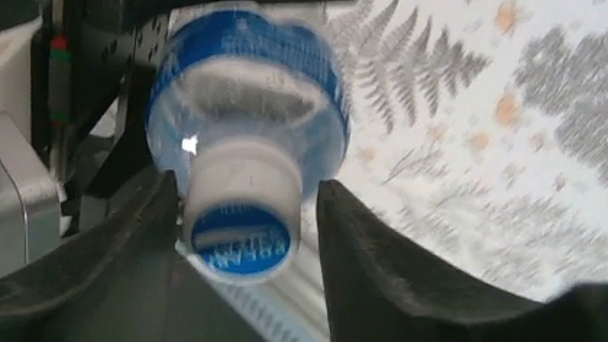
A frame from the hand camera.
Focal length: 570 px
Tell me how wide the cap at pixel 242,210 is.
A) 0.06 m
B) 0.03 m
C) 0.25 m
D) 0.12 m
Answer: B) 0.03 m
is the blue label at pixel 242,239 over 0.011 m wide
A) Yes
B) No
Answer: A) Yes
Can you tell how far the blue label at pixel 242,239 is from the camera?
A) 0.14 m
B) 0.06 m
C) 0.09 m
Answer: A) 0.14 m
